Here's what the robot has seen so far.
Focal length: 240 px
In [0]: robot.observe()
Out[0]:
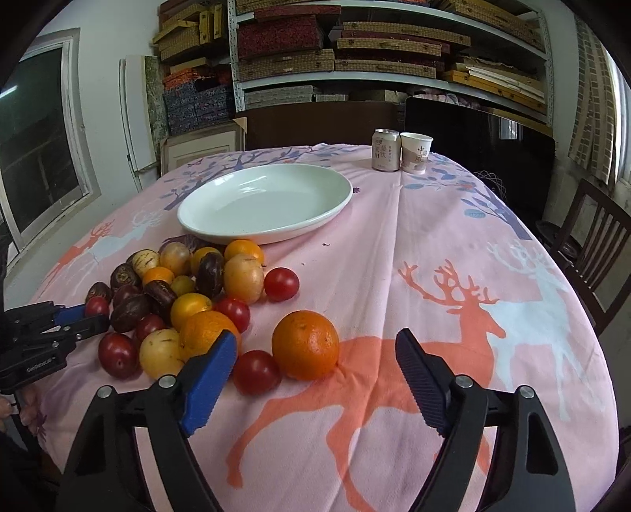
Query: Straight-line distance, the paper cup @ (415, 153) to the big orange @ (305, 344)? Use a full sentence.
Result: A string stretched from the paper cup @ (415, 153) to the big orange @ (305, 344) would measure 0.469 m.
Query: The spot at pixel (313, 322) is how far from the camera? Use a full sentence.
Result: The depth of the spot at pixel (313, 322) is 0.145 m.
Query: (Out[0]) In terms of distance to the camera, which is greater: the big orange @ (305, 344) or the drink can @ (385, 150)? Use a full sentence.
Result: Of the big orange @ (305, 344) and the drink can @ (385, 150), the camera is farther from the drink can.
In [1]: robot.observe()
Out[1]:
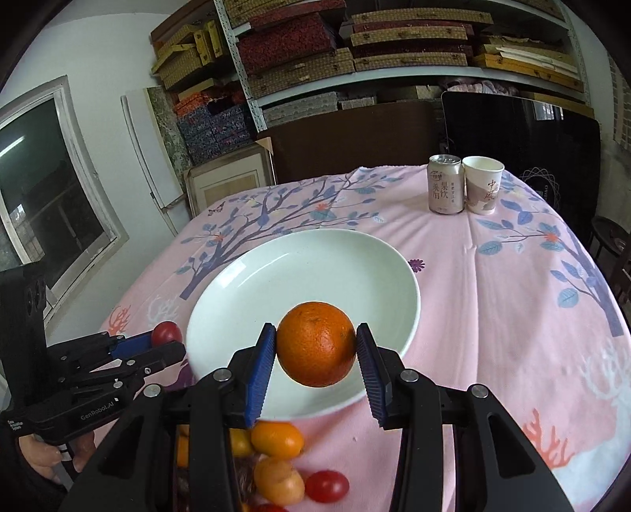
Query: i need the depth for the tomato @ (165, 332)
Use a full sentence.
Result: The z-distance from the camera to the tomato @ (165, 332) is 0.171 m.
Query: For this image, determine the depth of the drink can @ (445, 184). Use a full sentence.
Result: The drink can @ (445, 184) has a depth from the camera of 0.325 m.
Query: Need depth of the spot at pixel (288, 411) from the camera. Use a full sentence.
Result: From where the picture was taken, the spot at pixel (288, 411) is about 0.166 m away.
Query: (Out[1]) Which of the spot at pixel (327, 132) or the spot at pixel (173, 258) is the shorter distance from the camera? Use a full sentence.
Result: Measured from the camera, the closer of the spot at pixel (327, 132) and the spot at pixel (173, 258) is the spot at pixel (173, 258).
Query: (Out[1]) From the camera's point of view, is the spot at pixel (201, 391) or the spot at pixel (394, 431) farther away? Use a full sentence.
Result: Between the spot at pixel (201, 391) and the spot at pixel (394, 431), the one that lies farther from the camera is the spot at pixel (394, 431).
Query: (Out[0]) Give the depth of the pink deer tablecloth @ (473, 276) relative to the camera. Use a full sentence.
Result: The pink deer tablecloth @ (473, 276) is at a depth of 0.215 m.
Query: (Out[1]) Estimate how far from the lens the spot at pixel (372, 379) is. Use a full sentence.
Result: The range from the camera to the spot at pixel (372, 379) is 0.082 m.
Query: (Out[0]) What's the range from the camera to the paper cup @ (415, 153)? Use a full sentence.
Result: From the lens, the paper cup @ (415, 153) is about 0.439 m away.
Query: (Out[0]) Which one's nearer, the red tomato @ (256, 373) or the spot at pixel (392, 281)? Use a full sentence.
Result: Of the red tomato @ (256, 373) and the spot at pixel (392, 281), the lower depth value goes to the red tomato @ (256, 373).
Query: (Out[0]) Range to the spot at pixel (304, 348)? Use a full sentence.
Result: Relative to the camera, the spot at pixel (304, 348) sits at a depth of 0.135 m.
